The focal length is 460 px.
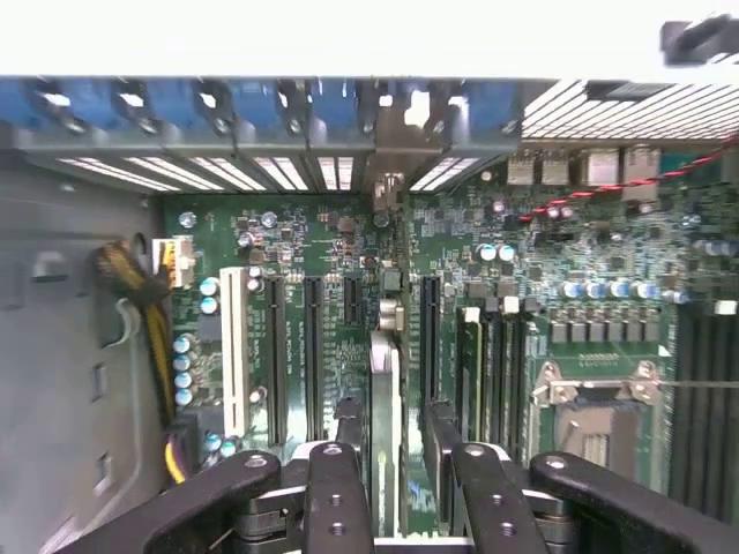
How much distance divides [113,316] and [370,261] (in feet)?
0.400

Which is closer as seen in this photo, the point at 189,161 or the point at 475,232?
the point at 189,161

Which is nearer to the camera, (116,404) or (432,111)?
(432,111)

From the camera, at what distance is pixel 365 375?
244 millimetres

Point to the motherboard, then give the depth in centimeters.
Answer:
(312, 289), 23.7 centimeters

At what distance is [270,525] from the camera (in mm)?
94

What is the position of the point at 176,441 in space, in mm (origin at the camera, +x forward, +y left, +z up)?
(219, 93, -77)

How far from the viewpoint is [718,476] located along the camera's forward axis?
258mm

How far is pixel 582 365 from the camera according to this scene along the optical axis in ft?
0.818

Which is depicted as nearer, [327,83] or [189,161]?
[327,83]

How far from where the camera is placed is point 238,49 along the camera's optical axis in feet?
0.285

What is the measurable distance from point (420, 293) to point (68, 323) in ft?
0.515

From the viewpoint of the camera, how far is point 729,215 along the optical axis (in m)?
0.248

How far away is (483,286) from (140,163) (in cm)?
16.8

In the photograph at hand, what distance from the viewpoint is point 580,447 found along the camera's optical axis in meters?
0.252

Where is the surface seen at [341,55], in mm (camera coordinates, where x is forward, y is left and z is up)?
(88, 5, 44)

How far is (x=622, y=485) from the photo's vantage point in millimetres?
90

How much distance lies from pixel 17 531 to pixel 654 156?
28.9 centimetres
